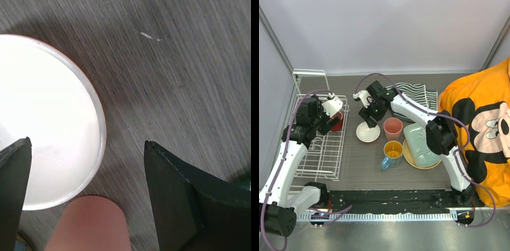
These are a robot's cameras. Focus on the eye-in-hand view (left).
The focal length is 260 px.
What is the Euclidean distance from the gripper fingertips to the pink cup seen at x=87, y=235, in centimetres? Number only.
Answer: 8.2
